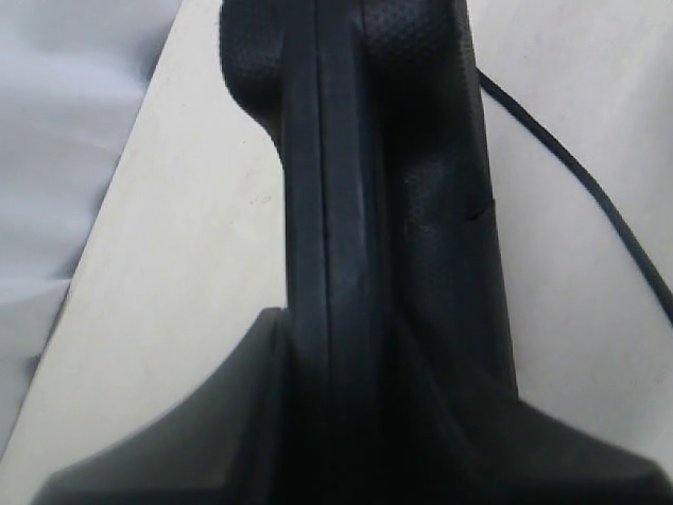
| camera-to-pixel (369, 285) distance | 98mm |
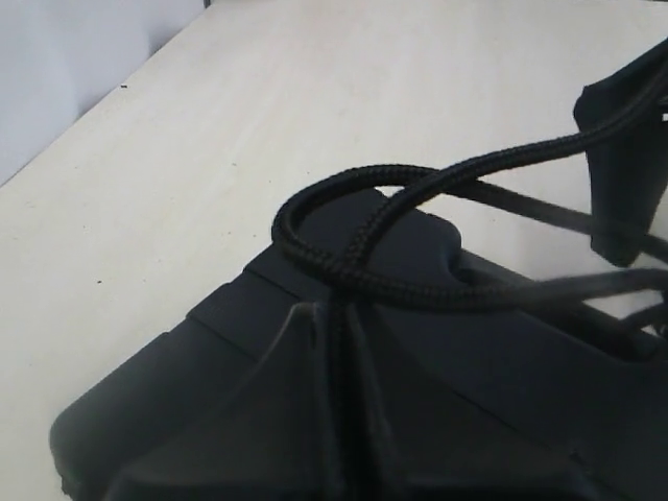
| camera-to-pixel (545, 324) distance | 235mm |
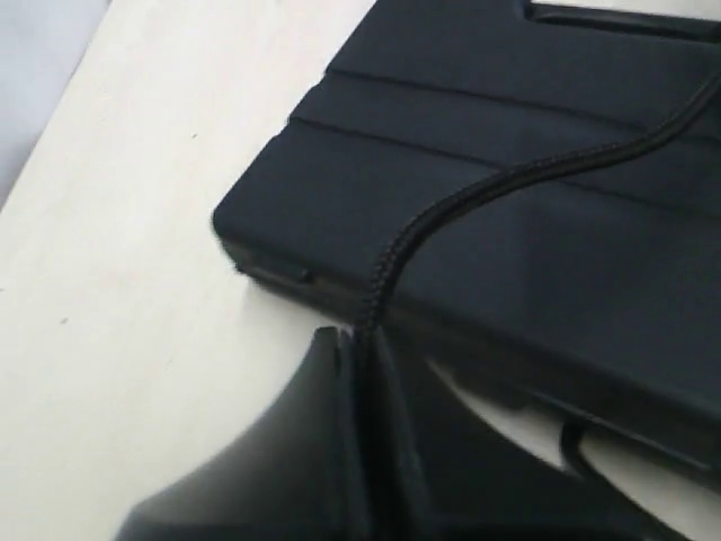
| camera-to-pixel (518, 257) distance | 199mm |
